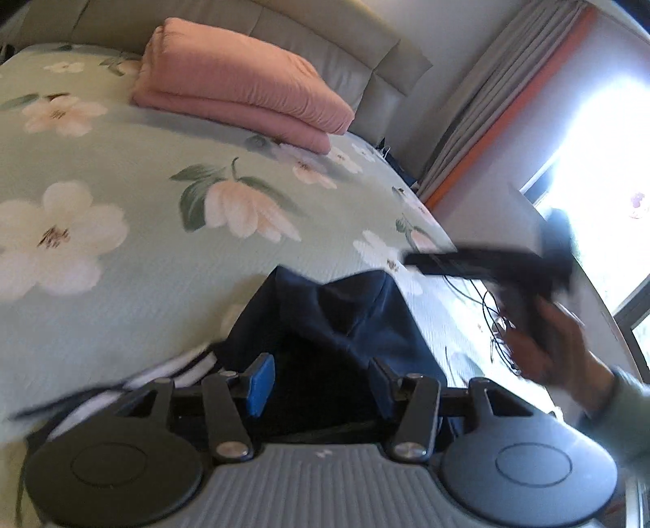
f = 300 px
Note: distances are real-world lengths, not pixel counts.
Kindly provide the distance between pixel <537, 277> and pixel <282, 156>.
Approximately 67.0 centimetres.

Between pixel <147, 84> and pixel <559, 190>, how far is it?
Approximately 196.1 centimetres.

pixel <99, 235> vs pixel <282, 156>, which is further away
Pixel <282, 156>.

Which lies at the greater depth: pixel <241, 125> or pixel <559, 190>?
Pixel <559, 190>.

